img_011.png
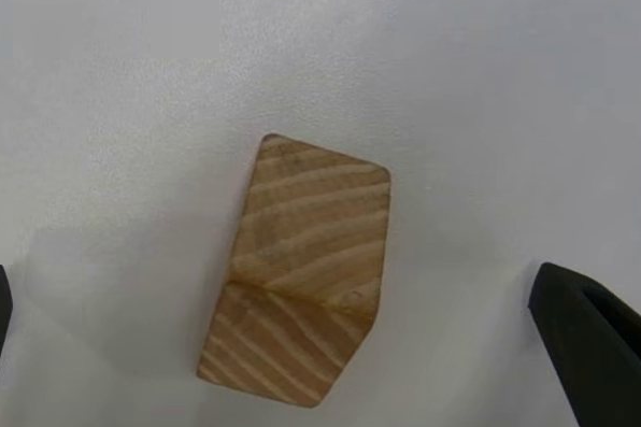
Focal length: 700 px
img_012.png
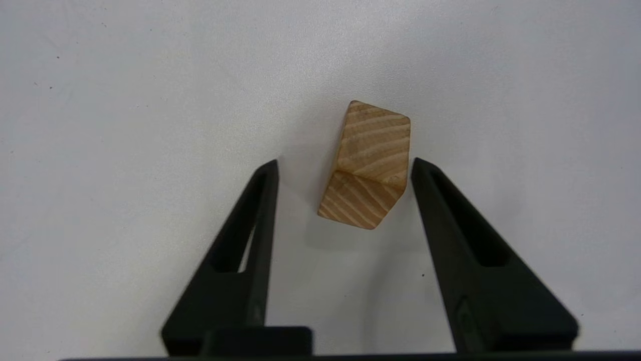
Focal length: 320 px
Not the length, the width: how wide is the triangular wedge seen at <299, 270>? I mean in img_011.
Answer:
About 2.5cm, judging by the image.
